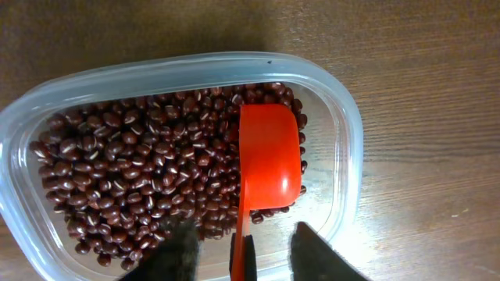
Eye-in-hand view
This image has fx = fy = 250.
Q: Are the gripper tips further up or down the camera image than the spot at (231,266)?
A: up
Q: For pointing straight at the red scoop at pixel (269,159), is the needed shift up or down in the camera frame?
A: up
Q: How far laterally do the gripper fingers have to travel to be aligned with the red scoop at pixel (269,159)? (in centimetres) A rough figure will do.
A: right 1 cm
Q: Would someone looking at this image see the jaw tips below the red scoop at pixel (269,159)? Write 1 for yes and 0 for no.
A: 1
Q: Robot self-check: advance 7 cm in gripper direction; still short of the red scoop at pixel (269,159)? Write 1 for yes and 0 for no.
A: 0
